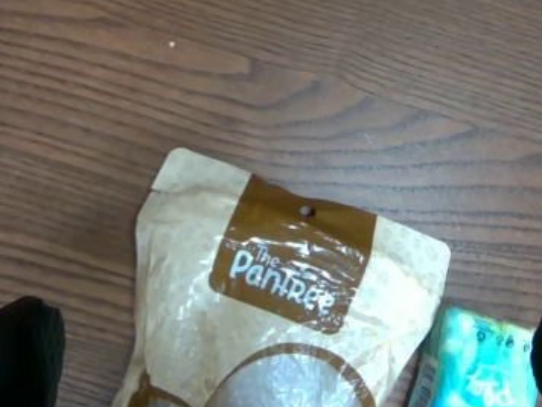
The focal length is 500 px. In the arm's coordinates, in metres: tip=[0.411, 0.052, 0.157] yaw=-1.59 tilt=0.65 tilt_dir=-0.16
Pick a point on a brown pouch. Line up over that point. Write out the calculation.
Brown pouch: at (268, 311)
Spot straight below the gripper: (261, 278)
Gap right in the image ≈ 0.004 m
Gap up in the image ≈ -0.015 m
Image right, in the arm's axes = (cos(yaw), sin(yaw)) = (cos(-1.59), sin(-1.59)) = (-0.019, -1.000)
Image up, in the arm's axes = (-sin(yaw), cos(yaw)) = (1.000, -0.019)
Move = gap right × image right + gap up × image up = 0.004 × (-0.019, -1.000) + (-0.015) × (1.000, -0.019) = (-0.015, -0.004) m
Goal = tip + move = (0.411, 0.052) + (-0.015, -0.004) = (0.396, 0.048) m
Distance to move = √((-0.015)² + (-0.004)²) = 0.016 m
Lined up already (within 0.02 m)? 0.016 < 0.02, so yes
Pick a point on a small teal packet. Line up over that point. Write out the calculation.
Small teal packet: at (474, 368)
Spot straight below the gripper: (261, 278)
Gap right in the image ≈ 0.101 m
Gap up in the image ≈ -0.041 m
Image right, in the arm's axes = (cos(yaw), sin(yaw)) = (cos(-1.59), sin(-1.59)) = (-0.019, -1.000)
Image up, in the arm's axes = (-sin(yaw), cos(yaw)) = (1.000, -0.019)
Move = gap right × image right + gap up × image up = 0.101 × (-0.019, -1.000) + (-0.041) × (1.000, -0.019) = (-0.043, -0.100) m
Goal = tip + move = (0.411, 0.052) + (-0.043, -0.100) = (0.368, -0.048) m
Distance to move = √((-0.043)² + (-0.100)²) = 0.109 m
Lined up already (within 0.02 m)? 0.109 ≥ 0.02, so no
